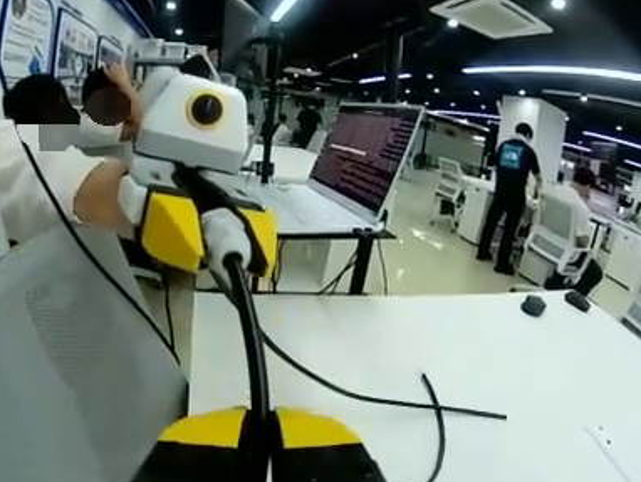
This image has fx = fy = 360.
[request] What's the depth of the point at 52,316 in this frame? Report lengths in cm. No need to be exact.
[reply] About 21 centimeters.
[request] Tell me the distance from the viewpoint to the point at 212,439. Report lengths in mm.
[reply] I'd say 80 millimeters.
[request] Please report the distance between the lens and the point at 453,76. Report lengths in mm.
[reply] Roughly 5343 millimeters from the viewpoint.
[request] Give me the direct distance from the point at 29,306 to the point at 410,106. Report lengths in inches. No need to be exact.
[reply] That's roughly 27 inches.
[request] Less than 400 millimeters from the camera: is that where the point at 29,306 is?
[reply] yes
